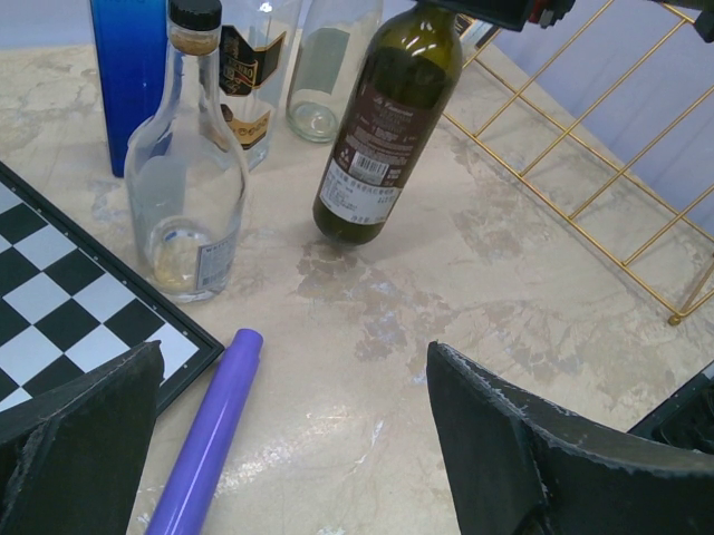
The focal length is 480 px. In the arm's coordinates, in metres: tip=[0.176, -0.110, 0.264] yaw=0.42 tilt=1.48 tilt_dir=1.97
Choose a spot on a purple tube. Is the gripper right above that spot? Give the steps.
Purple tube: pixel (189, 501)
Spot straight below the gripper: (225, 508)
Offset right in the picture ≈ -0.026 m
Offset up in the picture ≈ -0.002 m
Picture right, in the arm's axes = (cos(yaw), sin(yaw)) = (cos(0.42), sin(0.42)) = (0.913, 0.408)
Picture up, in the arm's axes = (-sin(yaw), cos(yaw)) = (-0.408, 0.913)
Move = offset right × picture right + offset up × picture up = -0.026 × (0.913, 0.408) + (-0.002) × (-0.408, 0.913) = (-0.023, -0.012) m
Target = tip + move = (0.176, -0.110) + (-0.023, -0.012) = (0.153, -0.122) m
Length of the move = √((-0.023)² + (-0.012)²) = 0.026 m
Lined up (within 0.02 m)? 0.026 ≥ 0.02, so no
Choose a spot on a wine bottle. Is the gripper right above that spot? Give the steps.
Wine bottle: pixel (408, 77)
Spot straight below the gripper: (225, 508)
Offset right in the picture ≈ 0.083 m
Offset up in the picture ≈ 0.241 m
Picture right, in the arm's axes = (cos(yaw), sin(yaw)) = (cos(0.42), sin(0.42)) = (0.913, 0.408)
Picture up, in the arm's axes = (-sin(yaw), cos(yaw)) = (-0.408, 0.913)
Move = offset right × picture right + offset up × picture up = 0.083 × (0.913, 0.408) + 0.241 × (-0.408, 0.913) = (-0.023, 0.254) m
Target = tip + move = (0.176, -0.110) + (-0.023, 0.254) = (0.153, 0.144) m
Length of the move = √((-0.023)² + 0.254²) = 0.255 m
Lined up (within 0.02 m)? 0.255 ≥ 0.02, so no
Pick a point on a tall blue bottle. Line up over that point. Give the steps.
Tall blue bottle: pixel (129, 66)
Spot straight below the gripper: (225, 508)
Offset right in the picture ≈ -0.127 m
Offset up in the picture ≈ 0.311 m
Picture right, in the arm's axes = (cos(yaw), sin(yaw)) = (cos(0.42), sin(0.42)) = (0.913, 0.408)
Picture up, in the arm's axes = (-sin(yaw), cos(yaw)) = (-0.408, 0.913)
Move = offset right × picture right + offset up × picture up = -0.127 × (0.913, 0.408) + 0.311 × (-0.408, 0.913) = (-0.243, 0.232) m
Target = tip + move = (0.176, -0.110) + (-0.243, 0.232) = (-0.067, 0.122) m
Length of the move = √((-0.243)² + 0.232²) = 0.336 m
Lined up to begin with (within 0.02 m)? 0.336 ≥ 0.02, so no
